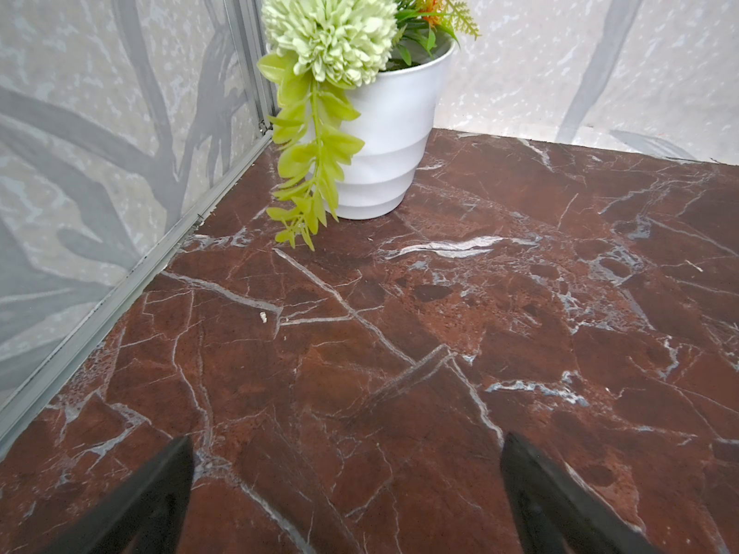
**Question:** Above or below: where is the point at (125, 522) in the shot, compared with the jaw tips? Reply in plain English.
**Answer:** The point at (125, 522) appears below the jaw tips in the shot.

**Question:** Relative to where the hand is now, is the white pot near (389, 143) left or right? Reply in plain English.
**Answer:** The answer is right.

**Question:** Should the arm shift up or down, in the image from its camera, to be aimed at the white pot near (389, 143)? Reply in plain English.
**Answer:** Needs to go up.

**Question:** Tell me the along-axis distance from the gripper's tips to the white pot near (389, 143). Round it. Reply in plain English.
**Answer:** 16 cm from the fingertips.

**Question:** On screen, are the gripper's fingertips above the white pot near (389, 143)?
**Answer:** No.

